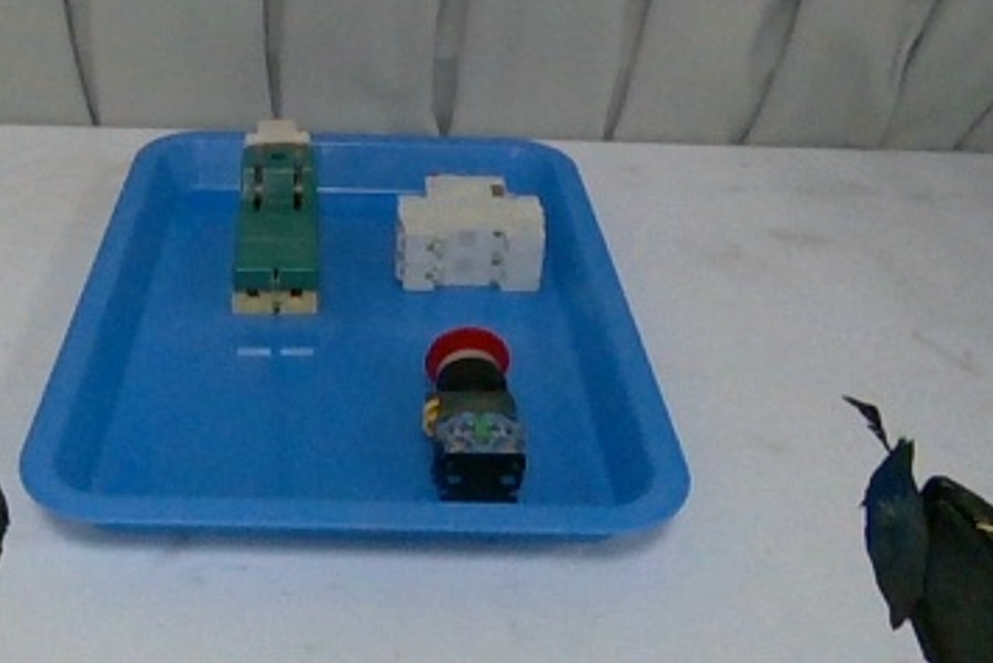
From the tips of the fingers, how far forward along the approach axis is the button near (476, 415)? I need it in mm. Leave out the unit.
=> 281
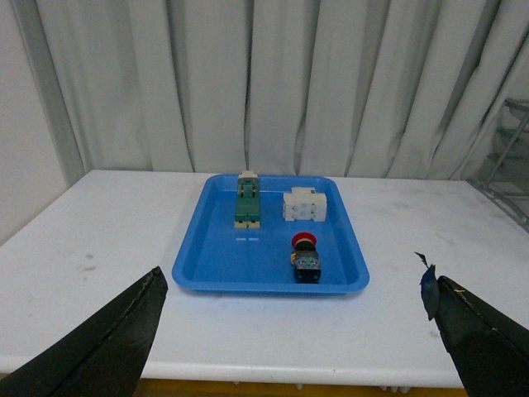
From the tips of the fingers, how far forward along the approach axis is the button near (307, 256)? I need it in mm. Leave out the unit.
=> 283
